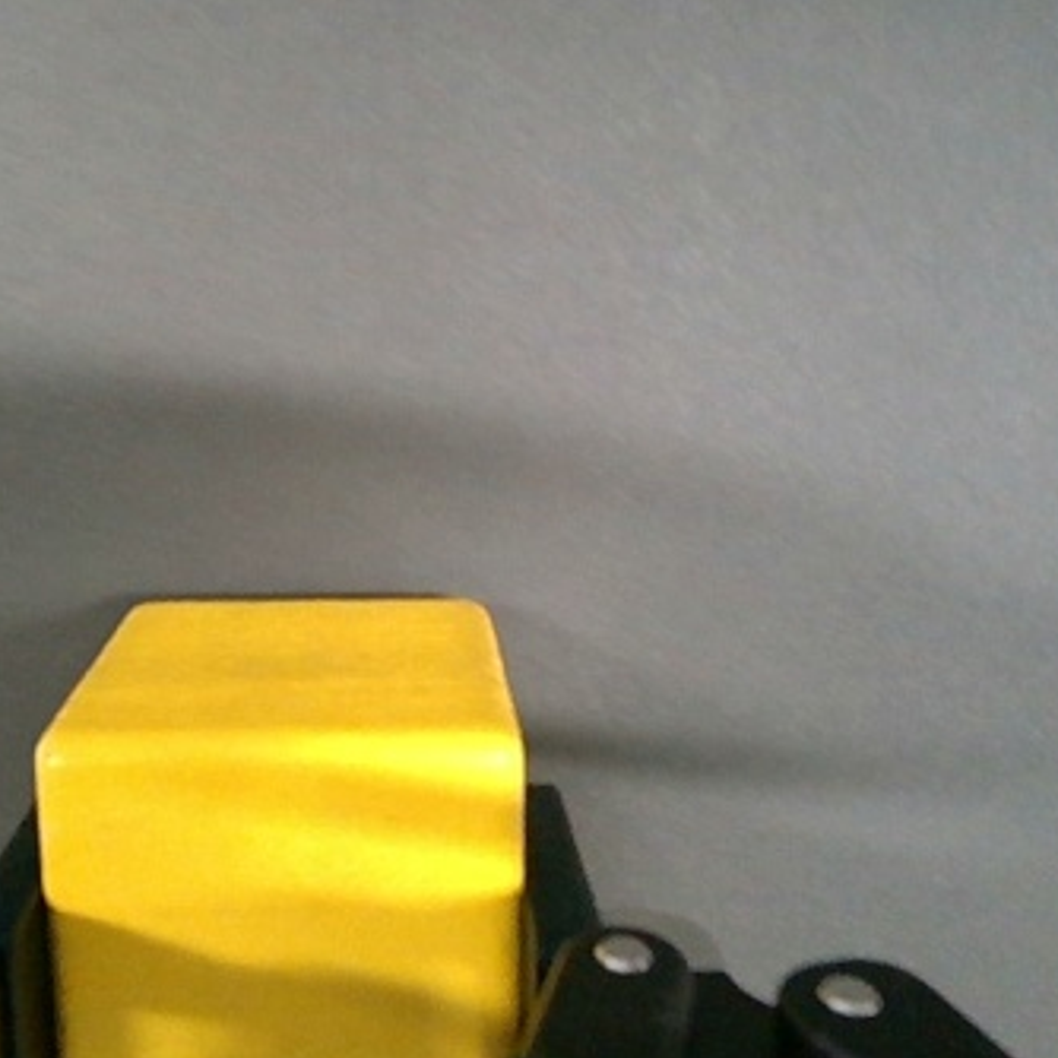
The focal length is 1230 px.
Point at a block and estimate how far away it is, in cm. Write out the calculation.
Pixel: (277, 920)
Opposite edges: (43, 886), (525, 880)
Size in the image = √((525 - 43)² + (886 - 880)²) = 482 px
Actual size ≈ 4.9 cm
Depth = focal length · actual size / size in the image = 1230 · 4.9 / 482 = 12.5 cm
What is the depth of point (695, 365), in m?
0.177
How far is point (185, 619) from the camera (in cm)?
16.7
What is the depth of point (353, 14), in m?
0.171
